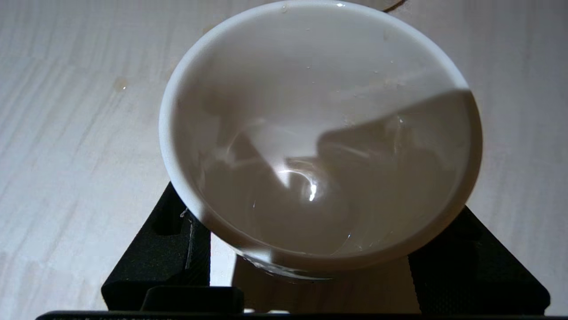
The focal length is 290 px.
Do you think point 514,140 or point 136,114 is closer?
point 514,140

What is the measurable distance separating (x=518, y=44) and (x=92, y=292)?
1.038 ft

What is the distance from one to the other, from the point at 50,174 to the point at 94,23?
11.8 cm

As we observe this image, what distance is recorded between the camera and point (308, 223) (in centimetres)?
13.5

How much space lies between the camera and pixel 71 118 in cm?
20.4

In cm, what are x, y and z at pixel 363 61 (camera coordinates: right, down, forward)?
(2.5, -3.1, 9.1)

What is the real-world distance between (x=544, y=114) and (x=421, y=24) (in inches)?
3.67

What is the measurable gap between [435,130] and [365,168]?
0.041 meters

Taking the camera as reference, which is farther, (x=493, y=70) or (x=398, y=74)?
(x=493, y=70)

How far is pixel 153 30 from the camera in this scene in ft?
0.694

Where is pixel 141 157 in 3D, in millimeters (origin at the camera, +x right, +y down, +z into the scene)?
(-97, -1, 194)

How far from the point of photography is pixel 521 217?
6.27 inches

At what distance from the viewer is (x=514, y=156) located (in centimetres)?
16.7

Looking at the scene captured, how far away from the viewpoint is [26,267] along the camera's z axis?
7.36 inches

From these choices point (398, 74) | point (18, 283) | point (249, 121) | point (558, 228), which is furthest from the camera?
point (18, 283)

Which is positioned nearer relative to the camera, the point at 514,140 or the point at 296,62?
the point at 296,62

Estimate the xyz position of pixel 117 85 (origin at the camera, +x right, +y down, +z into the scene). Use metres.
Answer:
(-0.121, -0.053, 0.206)

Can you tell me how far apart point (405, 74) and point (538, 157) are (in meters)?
0.141

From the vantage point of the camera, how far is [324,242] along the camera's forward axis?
0.429ft

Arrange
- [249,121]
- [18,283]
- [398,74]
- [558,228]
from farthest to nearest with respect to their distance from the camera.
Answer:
1. [18,283]
2. [558,228]
3. [249,121]
4. [398,74]

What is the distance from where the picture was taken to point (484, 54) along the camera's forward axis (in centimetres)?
18.2

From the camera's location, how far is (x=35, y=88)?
21.1 cm

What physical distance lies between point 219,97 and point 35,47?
224 millimetres
